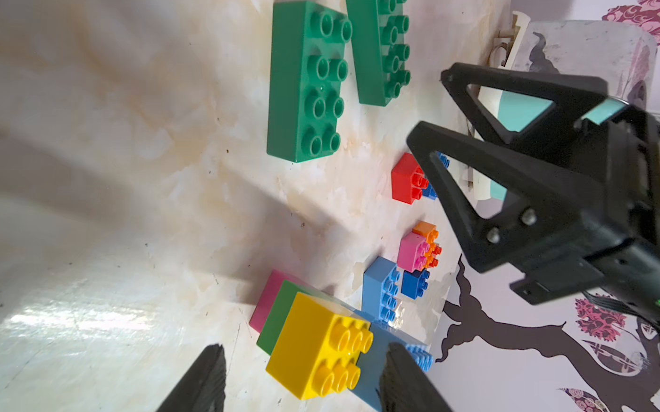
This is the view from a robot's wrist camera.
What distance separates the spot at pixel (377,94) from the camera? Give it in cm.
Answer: around 20.0 cm
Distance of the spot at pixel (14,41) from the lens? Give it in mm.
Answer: around 66 mm
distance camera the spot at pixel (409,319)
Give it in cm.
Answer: around 50.1 cm
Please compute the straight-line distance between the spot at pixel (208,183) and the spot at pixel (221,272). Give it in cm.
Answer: around 4.2 cm
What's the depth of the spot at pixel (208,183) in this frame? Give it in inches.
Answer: around 4.9 in
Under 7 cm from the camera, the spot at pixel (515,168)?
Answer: nope
